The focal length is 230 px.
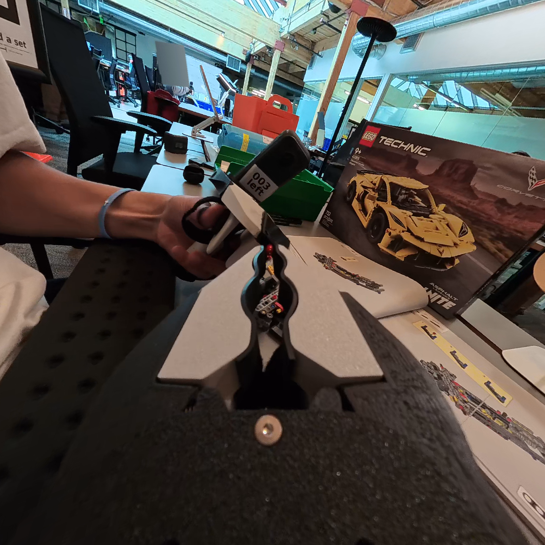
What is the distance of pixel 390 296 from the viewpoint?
381mm

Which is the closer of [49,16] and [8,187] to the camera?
[8,187]

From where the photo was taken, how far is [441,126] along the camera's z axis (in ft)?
13.10

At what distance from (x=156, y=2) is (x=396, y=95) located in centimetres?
531.4

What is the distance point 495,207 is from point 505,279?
9.337 feet

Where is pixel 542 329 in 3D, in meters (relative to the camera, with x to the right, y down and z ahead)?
(2.532, 0.533, 2.141)

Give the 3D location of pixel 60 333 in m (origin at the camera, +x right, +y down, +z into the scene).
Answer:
(-0.164, 0.047, 0.177)

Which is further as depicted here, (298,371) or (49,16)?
(49,16)

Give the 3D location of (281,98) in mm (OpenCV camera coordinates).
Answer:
(52, -981, 1290)

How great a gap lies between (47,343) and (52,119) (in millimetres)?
3811

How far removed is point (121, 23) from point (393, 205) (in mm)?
7587

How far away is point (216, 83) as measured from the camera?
3807mm

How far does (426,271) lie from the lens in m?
0.44

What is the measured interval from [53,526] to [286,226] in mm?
561

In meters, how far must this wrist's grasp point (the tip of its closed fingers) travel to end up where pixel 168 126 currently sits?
1.70

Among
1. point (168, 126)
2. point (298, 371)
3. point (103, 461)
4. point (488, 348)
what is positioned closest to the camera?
point (103, 461)

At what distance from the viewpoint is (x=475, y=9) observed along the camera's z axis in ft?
9.00

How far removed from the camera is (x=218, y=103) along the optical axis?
146.75 inches

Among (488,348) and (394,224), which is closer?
(488,348)

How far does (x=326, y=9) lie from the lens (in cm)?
448.5

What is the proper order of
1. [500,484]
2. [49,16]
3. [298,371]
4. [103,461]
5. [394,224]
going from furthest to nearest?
[49,16] > [394,224] > [500,484] > [298,371] > [103,461]

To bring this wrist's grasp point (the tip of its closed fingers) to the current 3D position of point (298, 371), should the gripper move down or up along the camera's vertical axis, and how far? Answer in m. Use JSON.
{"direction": "down", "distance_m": 0.046}

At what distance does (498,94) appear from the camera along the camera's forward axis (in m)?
3.43

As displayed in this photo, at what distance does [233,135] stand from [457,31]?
16.953ft

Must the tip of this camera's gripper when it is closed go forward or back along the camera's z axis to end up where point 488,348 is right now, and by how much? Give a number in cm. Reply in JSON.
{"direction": "forward", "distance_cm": 22.5}

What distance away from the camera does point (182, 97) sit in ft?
10.17

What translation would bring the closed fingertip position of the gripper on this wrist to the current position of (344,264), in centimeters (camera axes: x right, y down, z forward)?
(14.9, 0.0, 32.1)
